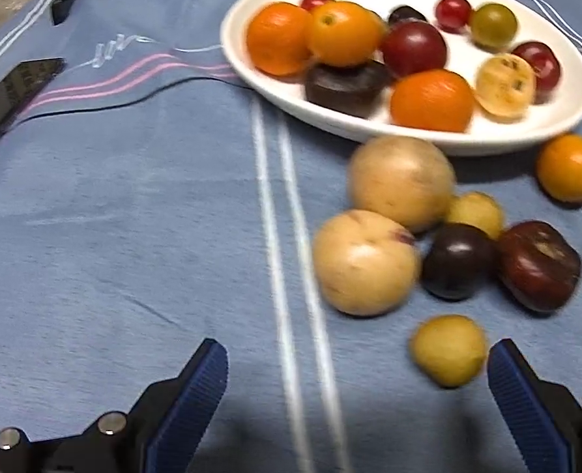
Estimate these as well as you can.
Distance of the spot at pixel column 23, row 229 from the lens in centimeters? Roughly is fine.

about 19 cm

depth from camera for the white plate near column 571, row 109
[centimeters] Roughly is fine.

about 19 cm

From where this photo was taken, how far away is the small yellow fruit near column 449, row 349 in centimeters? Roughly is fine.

about 12 cm

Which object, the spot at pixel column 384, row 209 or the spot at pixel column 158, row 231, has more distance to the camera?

the spot at pixel column 158, row 231

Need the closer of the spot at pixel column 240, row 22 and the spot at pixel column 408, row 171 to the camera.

the spot at pixel column 408, row 171

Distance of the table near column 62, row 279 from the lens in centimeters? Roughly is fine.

about 17 cm

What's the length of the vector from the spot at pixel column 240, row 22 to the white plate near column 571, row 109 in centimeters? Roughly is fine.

about 22 cm

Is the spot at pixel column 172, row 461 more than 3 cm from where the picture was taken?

yep

